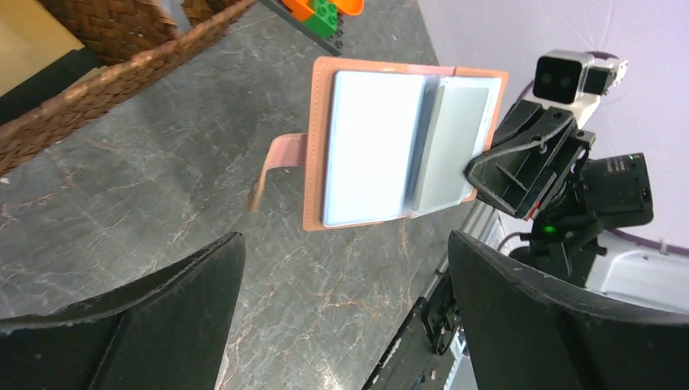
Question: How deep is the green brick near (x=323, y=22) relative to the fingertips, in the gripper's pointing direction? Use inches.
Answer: Something like 11 in.

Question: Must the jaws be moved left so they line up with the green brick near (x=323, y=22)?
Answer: yes

